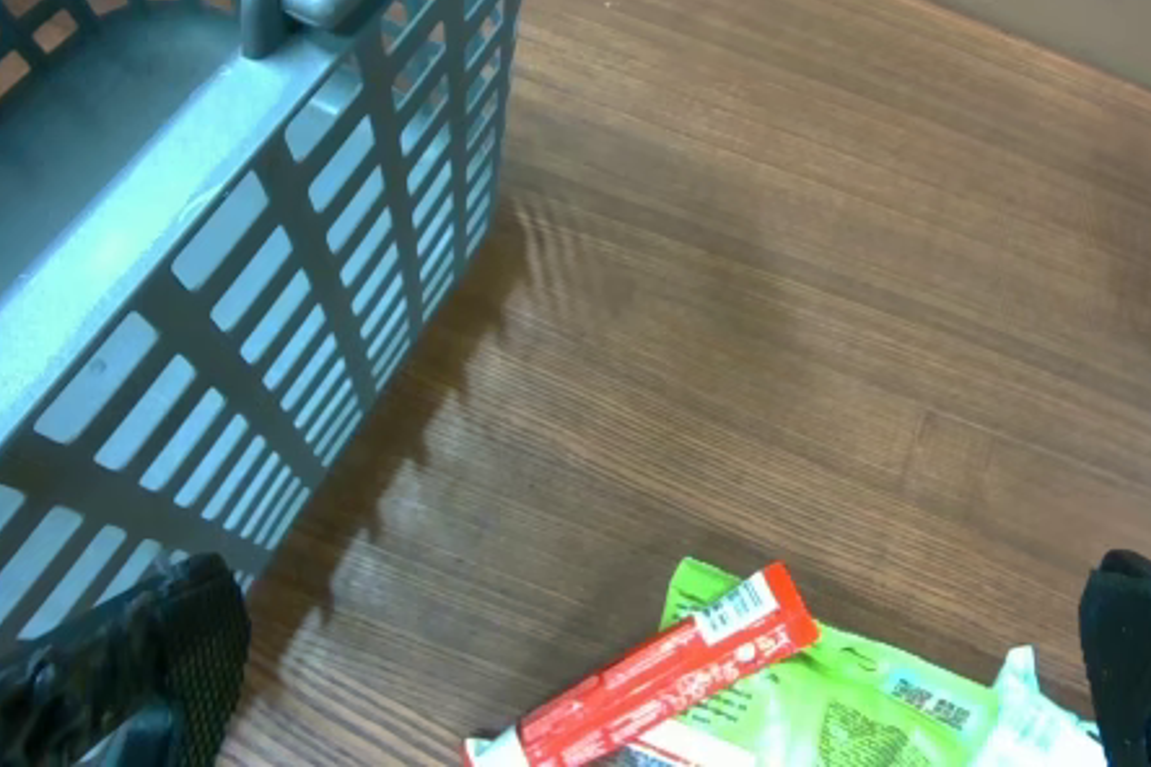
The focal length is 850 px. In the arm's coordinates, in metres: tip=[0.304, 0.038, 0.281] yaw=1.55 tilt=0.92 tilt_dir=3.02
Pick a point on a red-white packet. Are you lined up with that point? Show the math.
Red-white packet: at (750, 628)
Where the gripper would land if lowered vertically: (577, 684)
Gap right in the image ≈ 0.068 m
Gap up in the image ≈ 0.020 m
Image right, in the arm's axes = (cos(yaw), sin(yaw)) = (cos(1.55), sin(1.55)) = (0.021, 1.000)
Image up, in the arm's axes = (-sin(yaw), cos(yaw)) = (-1.000, 0.021)
Move = gap right × image right + gap up × image up = 0.068 × (0.021, 1.000) + 0.020 × (-1.000, 0.021) = (-0.019, 0.068) m
Goal = tip + move = (0.304, 0.038) + (-0.019, 0.068) = (0.285, 0.106) m
Length of the move = √((-0.019)² + 0.068²) = 0.071 m
Lined up (within 0.02 m)? 0.071 ≥ 0.02, so no
